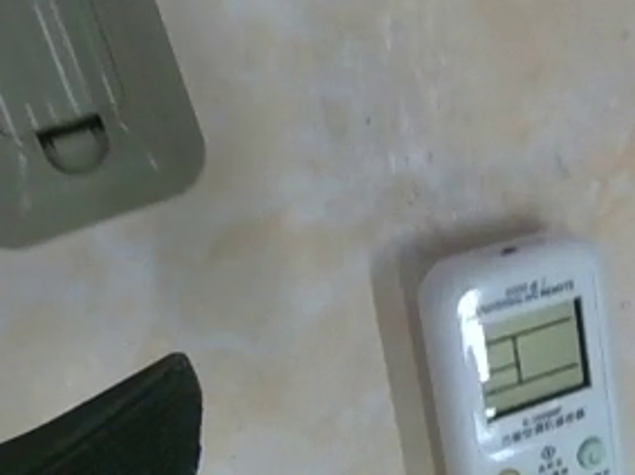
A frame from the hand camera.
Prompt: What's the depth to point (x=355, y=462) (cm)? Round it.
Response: around 25 centimetres

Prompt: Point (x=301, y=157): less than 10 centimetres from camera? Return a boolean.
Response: false

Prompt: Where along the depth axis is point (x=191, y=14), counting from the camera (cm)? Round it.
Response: around 22 centimetres

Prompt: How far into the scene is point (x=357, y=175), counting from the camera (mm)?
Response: around 240 millimetres

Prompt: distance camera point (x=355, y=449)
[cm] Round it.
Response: around 25 centimetres

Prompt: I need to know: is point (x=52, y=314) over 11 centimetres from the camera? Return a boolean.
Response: true

